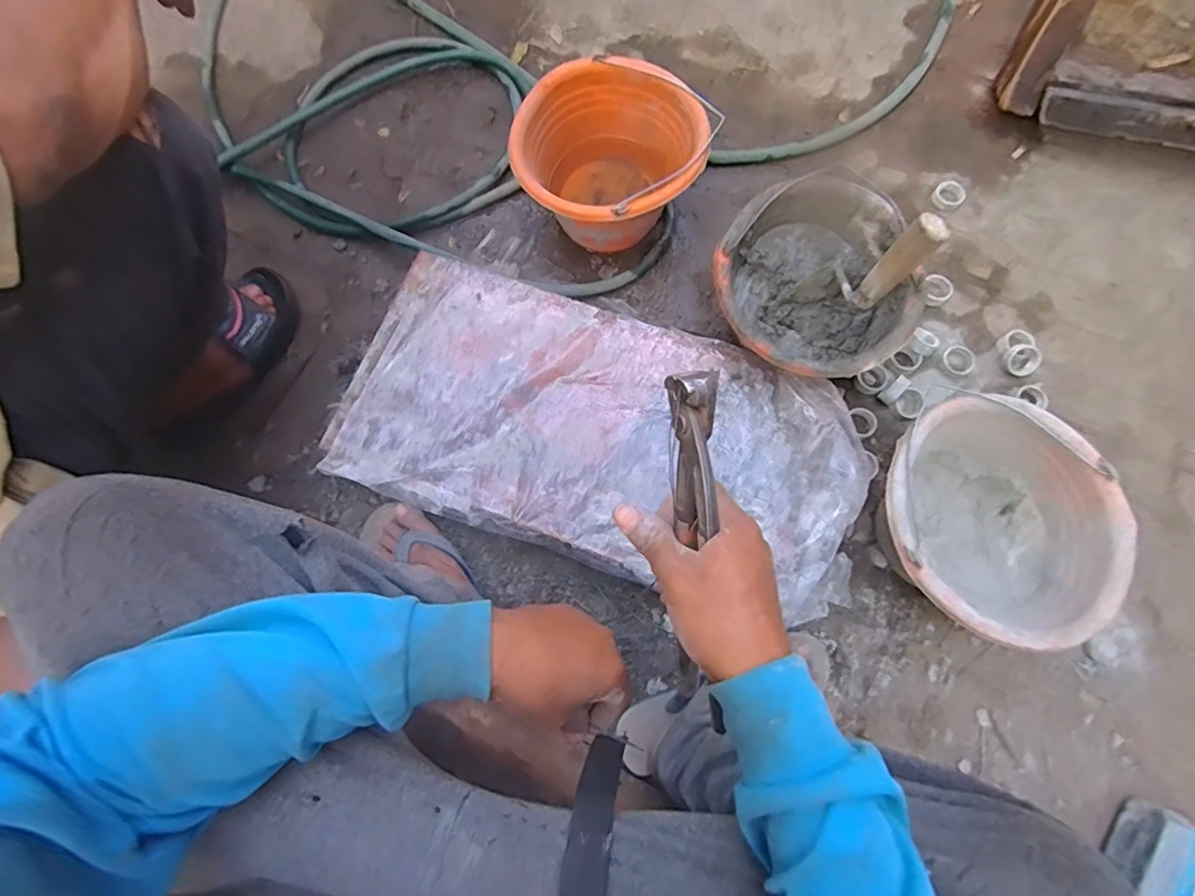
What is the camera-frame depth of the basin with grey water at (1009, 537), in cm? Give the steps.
Edge pixels: (1009, 396), (1009, 646)
Actual span across the view ≈ 29.3 cm
Span in pixels = 646 - 396 = 250 px
Focal length ≈ 590 px
Depth = focal length * actual span / span in pixels = 590 * 29.3 / 250 = 69.1 cm
